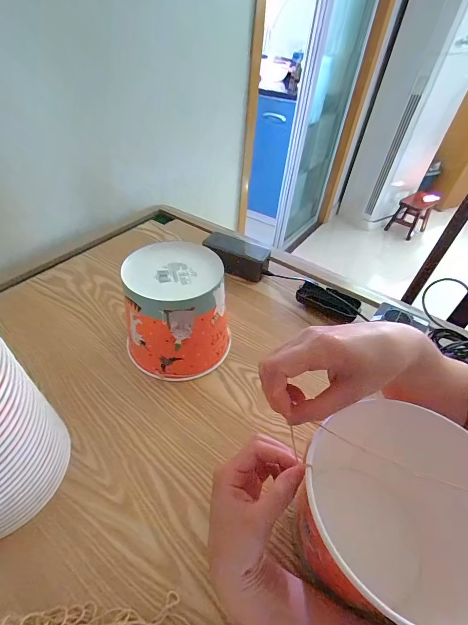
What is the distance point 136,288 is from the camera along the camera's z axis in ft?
1.187

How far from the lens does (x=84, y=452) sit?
13.36 inches

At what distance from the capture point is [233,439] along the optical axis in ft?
1.207

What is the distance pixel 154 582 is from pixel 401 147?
2.705 metres

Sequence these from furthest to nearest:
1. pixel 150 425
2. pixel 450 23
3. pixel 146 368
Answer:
pixel 450 23 → pixel 146 368 → pixel 150 425

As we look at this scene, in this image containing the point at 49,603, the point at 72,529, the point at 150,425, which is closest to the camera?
the point at 49,603

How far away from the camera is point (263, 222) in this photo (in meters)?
2.514

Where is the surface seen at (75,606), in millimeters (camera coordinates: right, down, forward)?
(-142, 263, 231)

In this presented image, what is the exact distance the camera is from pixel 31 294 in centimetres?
54.7

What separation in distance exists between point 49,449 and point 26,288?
35.5 cm

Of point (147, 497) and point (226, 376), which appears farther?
point (226, 376)

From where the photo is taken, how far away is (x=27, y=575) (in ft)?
0.815

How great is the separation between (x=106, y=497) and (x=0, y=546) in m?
0.106

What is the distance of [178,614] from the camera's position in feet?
0.772

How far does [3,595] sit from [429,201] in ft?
9.356

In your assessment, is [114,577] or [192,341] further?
[192,341]

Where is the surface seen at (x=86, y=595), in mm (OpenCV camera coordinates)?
(-135, 260, 239)

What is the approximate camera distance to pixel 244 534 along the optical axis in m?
0.219

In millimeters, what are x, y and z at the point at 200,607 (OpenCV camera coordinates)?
(-31, 272, 243)

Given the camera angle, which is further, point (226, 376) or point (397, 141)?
point (397, 141)

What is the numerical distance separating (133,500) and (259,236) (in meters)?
2.436

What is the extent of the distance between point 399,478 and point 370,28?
2057 mm

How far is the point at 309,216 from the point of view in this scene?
231.5cm
